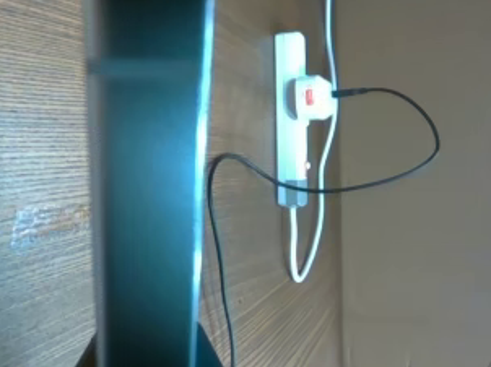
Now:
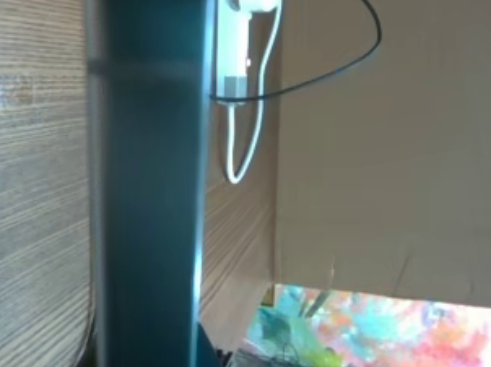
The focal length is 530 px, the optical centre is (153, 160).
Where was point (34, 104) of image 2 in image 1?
hidden
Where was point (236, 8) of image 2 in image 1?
[294, 117]
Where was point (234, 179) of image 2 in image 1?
[298, 277]
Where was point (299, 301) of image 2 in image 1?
out of view
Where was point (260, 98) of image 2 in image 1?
[321, 196]
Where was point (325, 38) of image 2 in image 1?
[384, 135]
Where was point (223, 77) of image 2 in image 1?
[284, 180]
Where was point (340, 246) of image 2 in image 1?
[414, 346]
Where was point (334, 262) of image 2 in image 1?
[408, 364]
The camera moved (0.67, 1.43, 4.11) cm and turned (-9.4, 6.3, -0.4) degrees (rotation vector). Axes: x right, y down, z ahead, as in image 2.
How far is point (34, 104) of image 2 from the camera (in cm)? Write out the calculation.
Match in image 1: hidden, so can't triangulate
Depth by eye ≈ 27.6 cm
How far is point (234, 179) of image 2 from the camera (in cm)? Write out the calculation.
Match in image 1: (298, 277)
Lens distortion: small
Corrected for the turn = (298, 277) rotated by (9.4, -6.3, 0.4) degrees = (234, 187)
Disparity in y = 187 - 179 = 8 px, too small to triangulate
Depth by eye ≈ 67.8 cm
